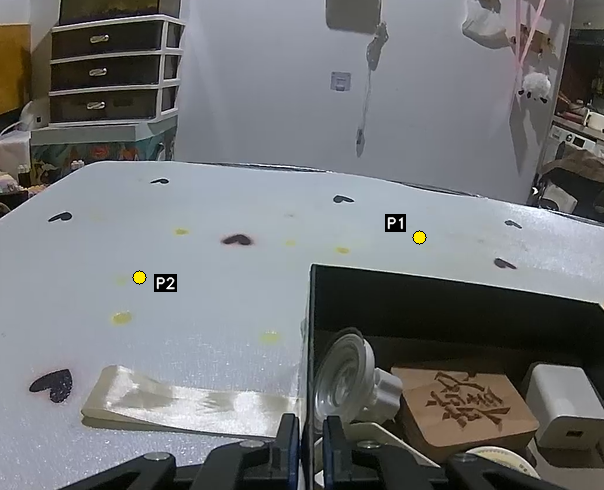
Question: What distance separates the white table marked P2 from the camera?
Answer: approximately 34cm

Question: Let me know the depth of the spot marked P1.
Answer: approximately 49cm

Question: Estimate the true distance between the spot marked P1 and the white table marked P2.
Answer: approximately 31cm

